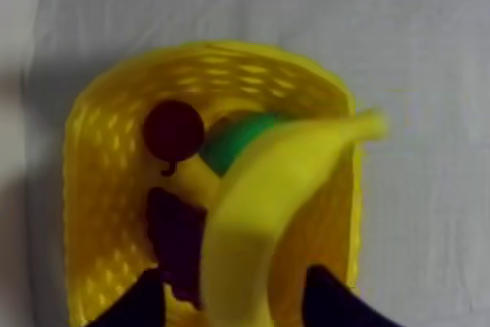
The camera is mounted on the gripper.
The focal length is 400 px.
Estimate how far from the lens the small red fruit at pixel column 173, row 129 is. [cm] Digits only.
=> 30.6
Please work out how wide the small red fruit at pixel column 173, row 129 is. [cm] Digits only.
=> 4.9
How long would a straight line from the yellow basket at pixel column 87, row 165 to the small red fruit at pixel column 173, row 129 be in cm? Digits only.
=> 7.4
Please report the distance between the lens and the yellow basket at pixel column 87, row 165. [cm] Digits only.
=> 26.9
